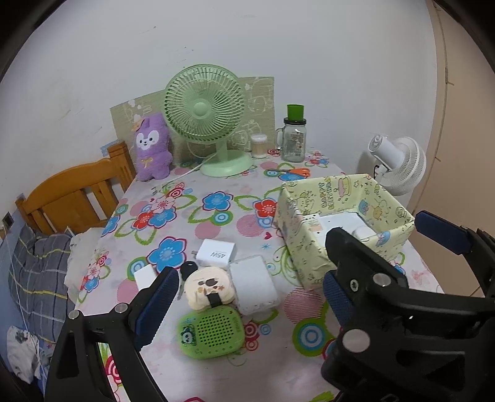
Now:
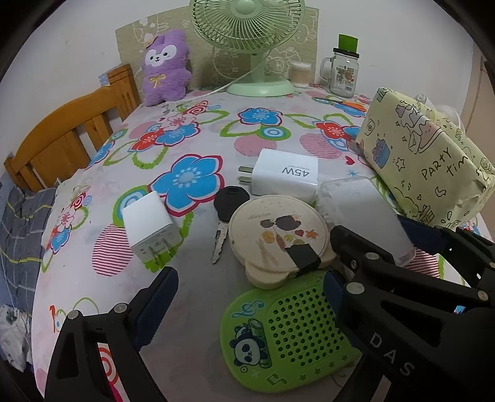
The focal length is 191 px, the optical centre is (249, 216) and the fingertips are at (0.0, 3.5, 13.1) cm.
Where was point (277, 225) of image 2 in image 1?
[206, 283]
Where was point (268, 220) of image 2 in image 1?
[201, 281]
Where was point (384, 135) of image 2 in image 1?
[284, 219]
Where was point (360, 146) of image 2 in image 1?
[276, 223]
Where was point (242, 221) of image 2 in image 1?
[190, 282]
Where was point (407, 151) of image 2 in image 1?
[292, 233]
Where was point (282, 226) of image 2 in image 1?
[208, 284]
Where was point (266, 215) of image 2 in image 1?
[201, 279]
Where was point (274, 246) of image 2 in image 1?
[202, 294]
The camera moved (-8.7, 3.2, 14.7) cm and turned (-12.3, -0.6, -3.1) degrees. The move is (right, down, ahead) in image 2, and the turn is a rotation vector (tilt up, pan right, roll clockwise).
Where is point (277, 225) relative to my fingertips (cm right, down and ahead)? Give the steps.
Match in image 1: (206, 283)
Lens distortion: too large to triangulate
Estimated depth: about 13.7 cm
Right of the camera = (x - centre x) * depth / focal length = (277 - 249) * 13.7 / 191 = 2.0 cm
Down from the camera = (y - centre y) * depth / focal length = (225 - 216) * 13.7 / 191 = 0.6 cm
From the fingertips = (right, down, depth) - fingertips = (2.0, 0.6, 13.7) - (0.0, 3.5, 13.1) = (2.0, -2.9, 0.6) cm
Between the fingers? no
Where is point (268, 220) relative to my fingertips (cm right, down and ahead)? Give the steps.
Match in image 1: (201, 281)
Lens distortion: too large to triangulate
Estimated depth: about 14.1 cm
Right of the camera = (x - centre x) * depth / focal length = (268 - 249) * 14.1 / 191 = 1.4 cm
Down from the camera = (y - centre y) * depth / focal length = (220 - 216) * 14.1 / 191 = 0.3 cm
From the fingertips = (right, down, depth) - fingertips = (1.4, 0.3, 14.1) - (0.0, 3.5, 13.1) = (1.4, -3.2, 1.0) cm
Between the fingers? no
